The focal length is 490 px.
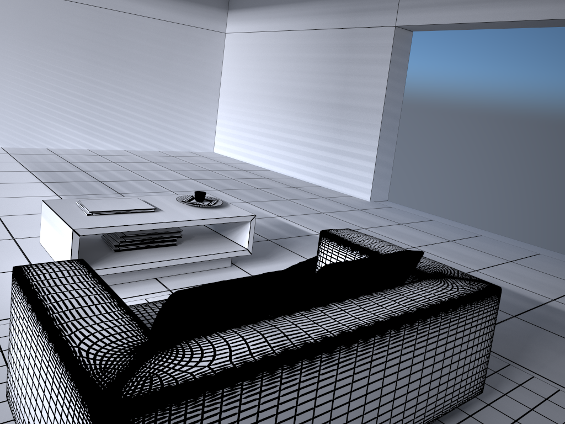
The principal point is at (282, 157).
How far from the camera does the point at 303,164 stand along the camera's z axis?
7.26 m

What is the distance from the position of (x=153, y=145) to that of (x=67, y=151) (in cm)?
151

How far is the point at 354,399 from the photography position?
1.48m

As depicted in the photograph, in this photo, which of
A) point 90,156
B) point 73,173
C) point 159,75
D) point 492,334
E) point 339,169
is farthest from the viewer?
point 159,75

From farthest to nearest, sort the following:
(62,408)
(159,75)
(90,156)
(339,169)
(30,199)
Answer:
(159,75)
(90,156)
(339,169)
(30,199)
(62,408)

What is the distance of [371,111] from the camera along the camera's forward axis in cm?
627

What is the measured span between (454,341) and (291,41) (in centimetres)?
624

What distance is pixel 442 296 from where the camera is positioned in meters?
1.80

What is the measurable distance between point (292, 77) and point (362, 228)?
3.31 metres

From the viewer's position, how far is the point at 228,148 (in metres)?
8.84

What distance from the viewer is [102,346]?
1.20 metres

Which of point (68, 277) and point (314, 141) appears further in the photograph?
point (314, 141)

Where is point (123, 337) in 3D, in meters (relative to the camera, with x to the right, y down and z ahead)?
(-0.41, 0.46, 1.25)

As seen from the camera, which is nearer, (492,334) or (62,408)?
(62,408)

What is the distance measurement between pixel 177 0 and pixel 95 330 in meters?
7.78

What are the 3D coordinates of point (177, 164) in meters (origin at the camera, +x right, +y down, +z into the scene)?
(-1.58, 0.10, 7.33)

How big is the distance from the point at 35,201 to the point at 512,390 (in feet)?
13.2

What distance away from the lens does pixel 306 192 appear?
639 centimetres

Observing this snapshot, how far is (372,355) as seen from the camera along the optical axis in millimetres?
1497

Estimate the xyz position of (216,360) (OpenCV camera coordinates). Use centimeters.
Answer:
(-16, 50, 120)

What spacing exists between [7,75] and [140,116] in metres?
2.05

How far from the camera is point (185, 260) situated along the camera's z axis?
9.94 feet

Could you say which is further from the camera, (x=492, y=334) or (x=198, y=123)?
(x=198, y=123)
